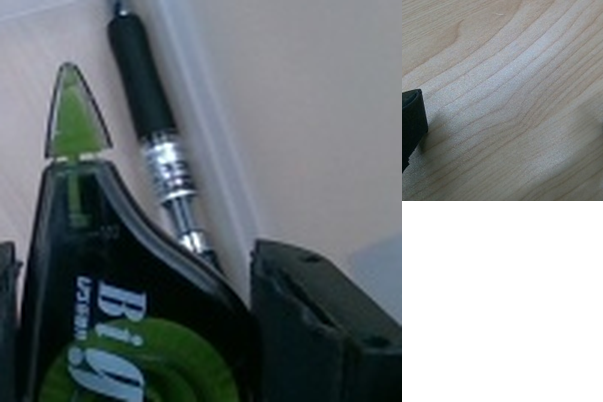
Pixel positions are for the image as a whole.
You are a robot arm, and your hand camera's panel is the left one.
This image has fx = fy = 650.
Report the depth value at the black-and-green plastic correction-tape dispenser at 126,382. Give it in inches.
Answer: 3.3 inches.
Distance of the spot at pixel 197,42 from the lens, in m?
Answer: 0.200 metres.
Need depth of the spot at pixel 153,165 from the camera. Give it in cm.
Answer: 18.1 centimetres.
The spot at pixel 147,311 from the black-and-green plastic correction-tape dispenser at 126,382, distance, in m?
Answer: 0.010 metres.
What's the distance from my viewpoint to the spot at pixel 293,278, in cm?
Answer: 8.9 centimetres.
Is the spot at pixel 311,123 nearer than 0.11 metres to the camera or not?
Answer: No.
